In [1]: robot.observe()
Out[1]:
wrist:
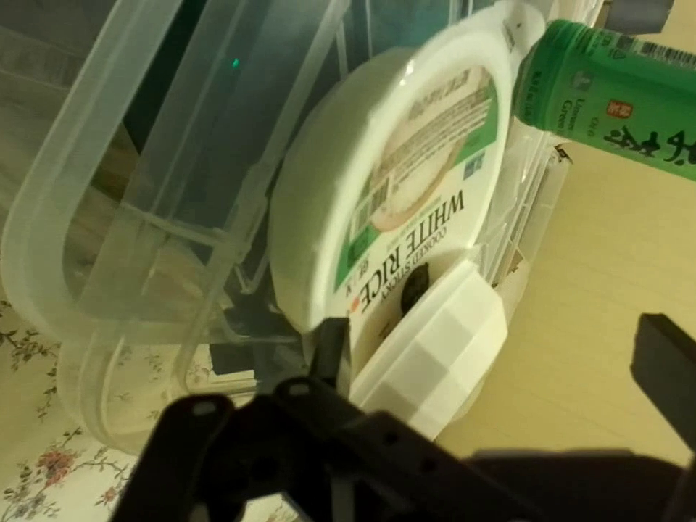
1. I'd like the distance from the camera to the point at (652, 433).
1.55 m
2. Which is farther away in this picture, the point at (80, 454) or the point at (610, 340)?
The point at (610, 340)
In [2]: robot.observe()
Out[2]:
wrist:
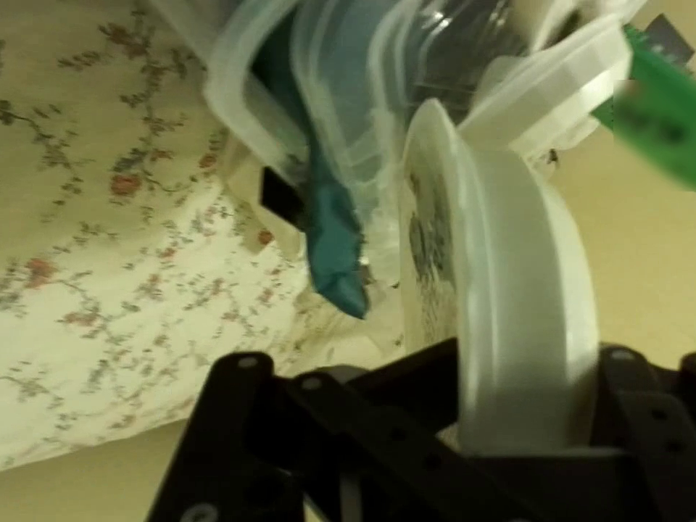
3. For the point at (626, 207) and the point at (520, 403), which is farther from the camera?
The point at (626, 207)
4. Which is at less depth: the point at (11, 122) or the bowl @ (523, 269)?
The bowl @ (523, 269)
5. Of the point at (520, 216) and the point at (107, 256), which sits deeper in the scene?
The point at (107, 256)
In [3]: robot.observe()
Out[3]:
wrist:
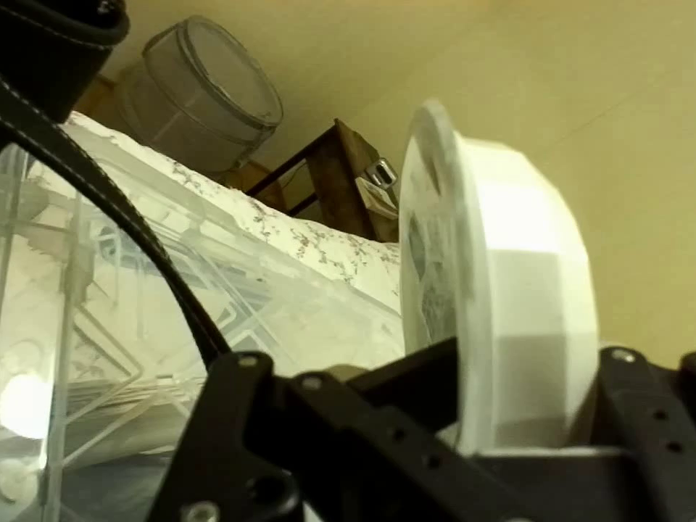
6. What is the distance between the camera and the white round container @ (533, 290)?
0.11 m
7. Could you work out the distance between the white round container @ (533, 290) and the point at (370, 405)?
0.04 m
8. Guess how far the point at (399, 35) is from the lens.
2.06 m
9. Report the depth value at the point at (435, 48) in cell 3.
2.16 m
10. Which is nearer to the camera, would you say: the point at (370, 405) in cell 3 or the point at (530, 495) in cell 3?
The point at (530, 495) in cell 3
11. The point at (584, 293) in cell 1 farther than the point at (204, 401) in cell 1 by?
1.62 m
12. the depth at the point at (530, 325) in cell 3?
0.11 m
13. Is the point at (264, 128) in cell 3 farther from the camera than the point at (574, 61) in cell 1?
Yes
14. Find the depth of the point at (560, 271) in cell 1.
1.77 m
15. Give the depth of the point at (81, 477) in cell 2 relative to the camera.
1.13 m
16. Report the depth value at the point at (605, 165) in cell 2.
1.91 m
